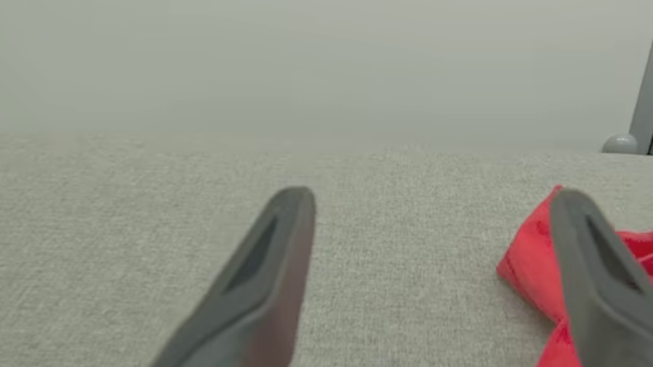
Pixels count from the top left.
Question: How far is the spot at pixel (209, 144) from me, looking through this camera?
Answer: 0.403 metres

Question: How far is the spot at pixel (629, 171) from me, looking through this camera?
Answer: 0.354 metres

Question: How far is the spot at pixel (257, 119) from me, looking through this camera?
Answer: 0.726 metres

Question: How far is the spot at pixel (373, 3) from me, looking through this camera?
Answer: 0.635 metres

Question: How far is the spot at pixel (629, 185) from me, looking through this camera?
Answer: 0.335 metres

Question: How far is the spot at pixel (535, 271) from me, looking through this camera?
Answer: 0.235 metres

